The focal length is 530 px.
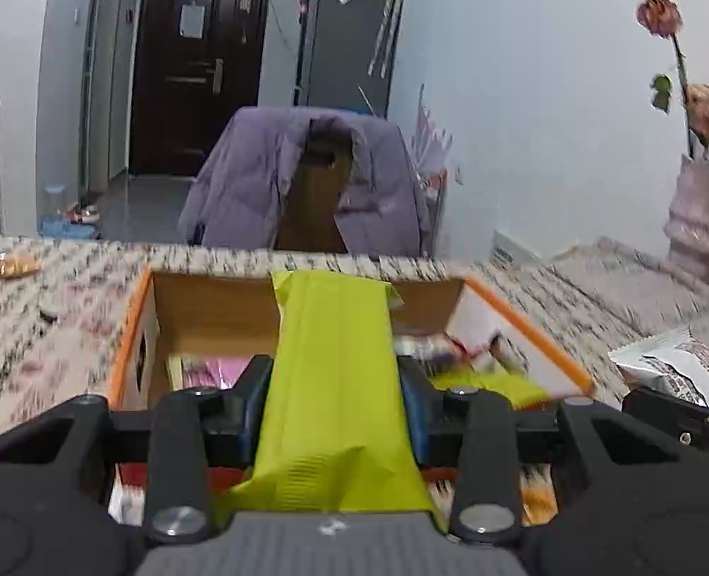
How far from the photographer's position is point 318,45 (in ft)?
9.491

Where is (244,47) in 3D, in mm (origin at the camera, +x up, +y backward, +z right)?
(2144, -4311, -980)

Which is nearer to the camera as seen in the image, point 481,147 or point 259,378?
point 259,378

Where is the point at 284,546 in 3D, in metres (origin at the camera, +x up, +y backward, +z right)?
(-0.031, -0.057, -0.008)

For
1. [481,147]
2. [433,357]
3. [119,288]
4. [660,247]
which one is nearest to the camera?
[433,357]

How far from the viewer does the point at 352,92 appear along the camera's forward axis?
9.940ft

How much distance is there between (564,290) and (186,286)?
56.1 cm

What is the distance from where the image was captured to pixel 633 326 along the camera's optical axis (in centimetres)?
64.4

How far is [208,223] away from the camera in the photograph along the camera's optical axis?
1247 mm

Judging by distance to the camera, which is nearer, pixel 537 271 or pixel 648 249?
pixel 537 271

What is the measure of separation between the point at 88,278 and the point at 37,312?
0.111 meters

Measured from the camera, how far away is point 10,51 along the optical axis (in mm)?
2081

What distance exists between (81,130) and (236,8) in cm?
191.6

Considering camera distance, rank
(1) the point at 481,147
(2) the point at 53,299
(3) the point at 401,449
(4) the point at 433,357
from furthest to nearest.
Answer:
(1) the point at 481,147, (2) the point at 53,299, (4) the point at 433,357, (3) the point at 401,449

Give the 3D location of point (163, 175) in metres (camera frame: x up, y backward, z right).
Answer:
(1.010, -4.548, -1.759)

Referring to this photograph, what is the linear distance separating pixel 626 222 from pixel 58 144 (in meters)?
2.953

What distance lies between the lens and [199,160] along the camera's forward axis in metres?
4.592

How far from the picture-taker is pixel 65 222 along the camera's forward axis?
2.618 metres

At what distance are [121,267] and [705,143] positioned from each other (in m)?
0.876

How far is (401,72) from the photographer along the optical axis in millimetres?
2846

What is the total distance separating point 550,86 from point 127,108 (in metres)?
3.933

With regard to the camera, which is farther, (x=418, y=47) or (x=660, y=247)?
(x=418, y=47)

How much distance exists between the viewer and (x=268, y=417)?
0.354 ft
